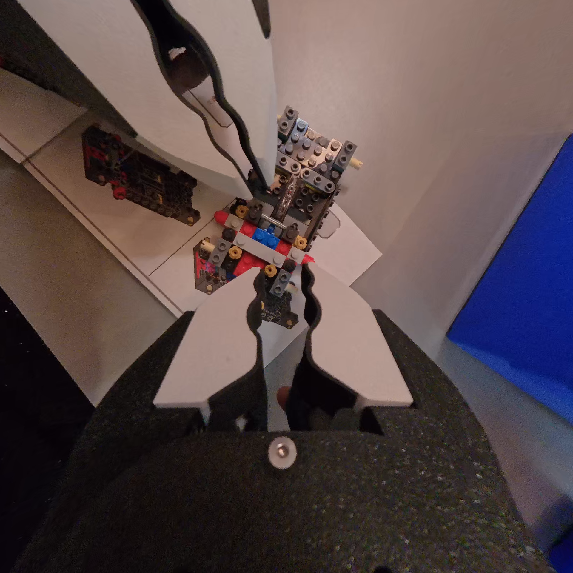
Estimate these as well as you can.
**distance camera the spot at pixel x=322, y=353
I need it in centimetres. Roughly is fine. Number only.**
8

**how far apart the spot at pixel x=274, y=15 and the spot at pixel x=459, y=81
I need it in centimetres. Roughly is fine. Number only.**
14

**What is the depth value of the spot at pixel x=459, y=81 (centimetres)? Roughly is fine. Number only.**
17

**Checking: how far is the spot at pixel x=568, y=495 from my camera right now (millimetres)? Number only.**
188

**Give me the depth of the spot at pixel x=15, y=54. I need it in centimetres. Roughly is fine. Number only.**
7

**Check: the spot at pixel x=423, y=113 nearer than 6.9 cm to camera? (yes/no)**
no

